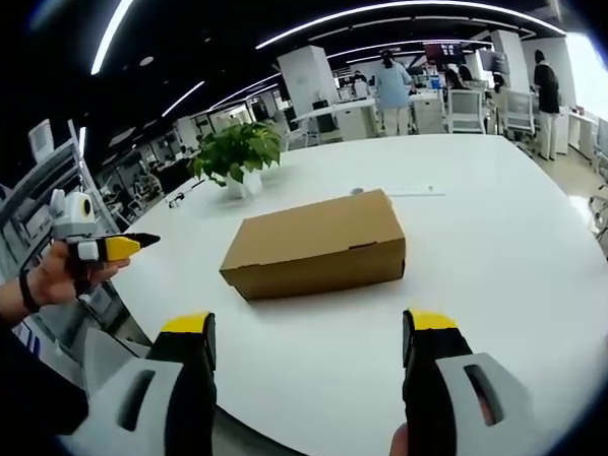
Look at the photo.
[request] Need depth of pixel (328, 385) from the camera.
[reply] 21.9 centimeters from the camera.
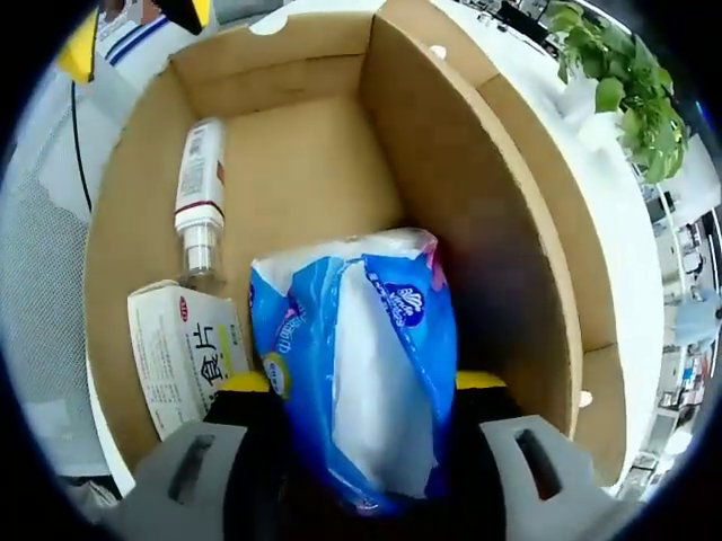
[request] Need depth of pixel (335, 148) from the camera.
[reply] 15.8 centimeters from the camera.
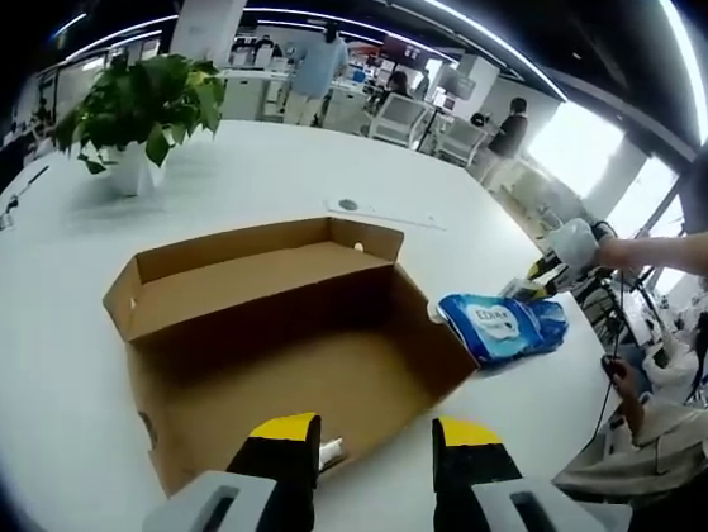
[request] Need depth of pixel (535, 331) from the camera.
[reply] 36.6 centimeters from the camera.
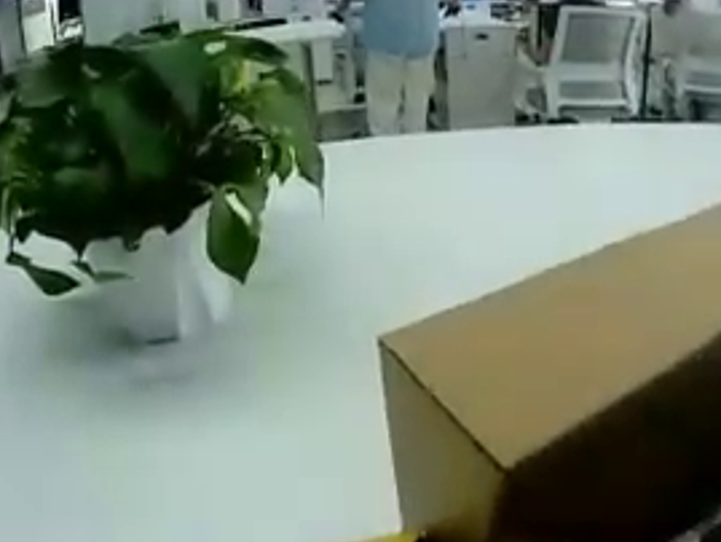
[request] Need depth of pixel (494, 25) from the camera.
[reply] 270.8 centimeters from the camera.
